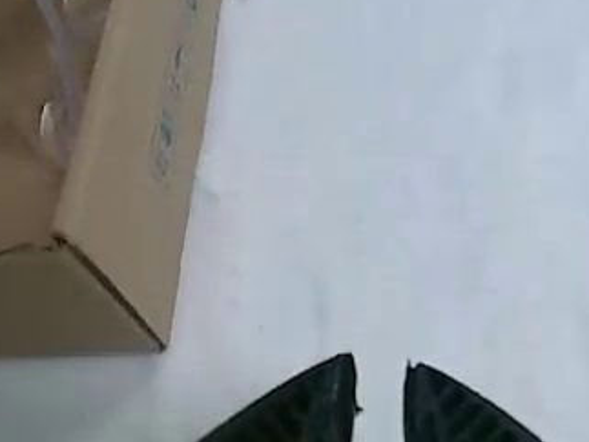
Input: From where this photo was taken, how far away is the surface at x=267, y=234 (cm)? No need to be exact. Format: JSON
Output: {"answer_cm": 23}
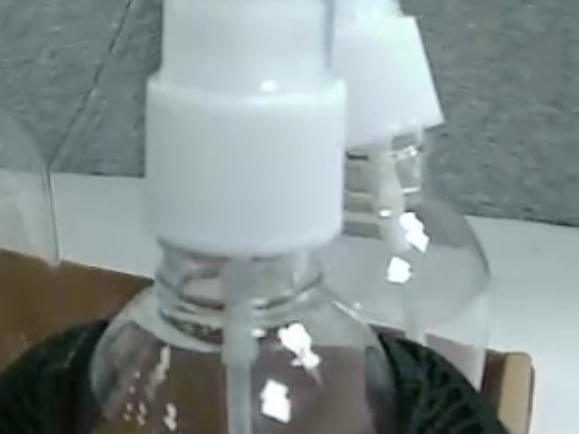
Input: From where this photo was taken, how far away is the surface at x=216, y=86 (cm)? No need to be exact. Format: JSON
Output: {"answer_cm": 9}
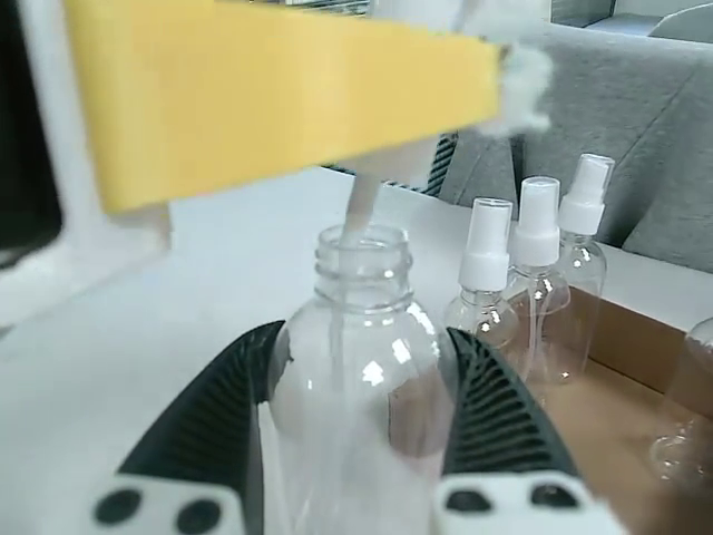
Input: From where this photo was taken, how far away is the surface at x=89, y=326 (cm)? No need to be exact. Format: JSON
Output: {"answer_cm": 46}
